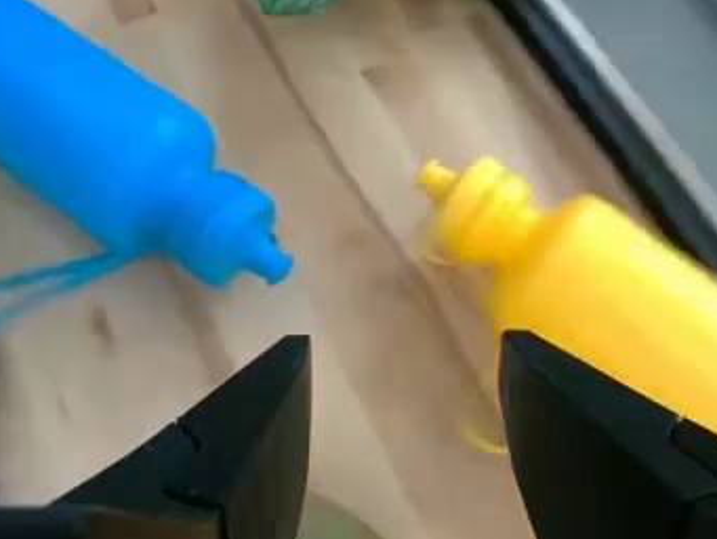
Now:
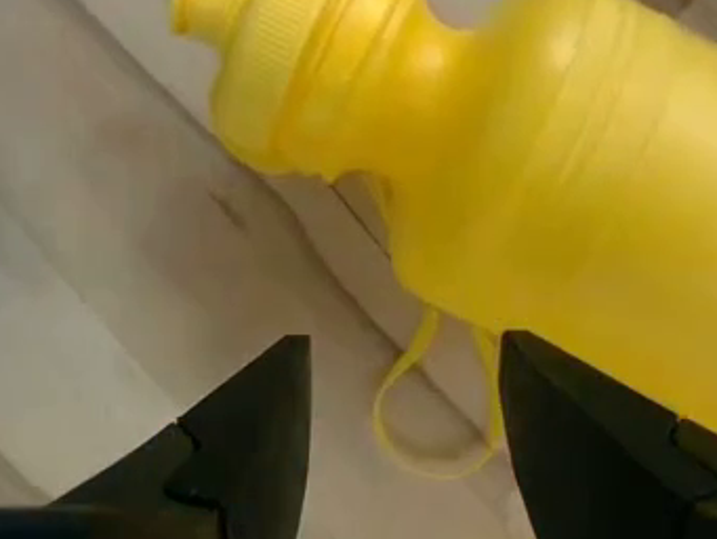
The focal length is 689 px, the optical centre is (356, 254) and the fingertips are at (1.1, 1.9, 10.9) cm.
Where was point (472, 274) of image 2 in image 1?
[531, 313]
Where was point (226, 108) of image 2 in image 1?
[429, 226]
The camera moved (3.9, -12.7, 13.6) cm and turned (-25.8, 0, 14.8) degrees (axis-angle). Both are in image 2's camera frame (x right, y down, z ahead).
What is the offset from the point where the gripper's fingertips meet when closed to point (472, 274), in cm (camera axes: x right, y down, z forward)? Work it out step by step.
Match in image 1: (531, 313)
Lens distortion: small
With the camera's turn undone = (531, 313) rotated by (25.8, 0, -14.8) degrees = (513, -58)
Shift in y = -58 − 274 = -332 px
Pixels from centre = -58 − 254 = -312 px
Depth = (focal length × move down − pixels from centre × move ahead) ÷ shift = (689 × (-12.7) − (-312) × 13.6) ÷ (-332) = (-8750.3 − (-4243.2)) ÷ (-332) = -4507.1 ÷ (-332) = 13.6 cm
Right of the camera = (x − centre x) × depth ÷ focal length = (472 − 356) × 13.6 ÷ 689 = 2.3 cm
Down from the camera = (y − centre y) × depth ÷ focal length = (274 − 254) × 13.6 ÷ 689 = 0.4 cm
Offset = (right, down, depth) − fingertips = (2.3, 0.4, 13.6) − (1.1, 1.9, 10.9) = (1.2, -1.5, 2.7) cm
Is that point where the fingertips would close? no
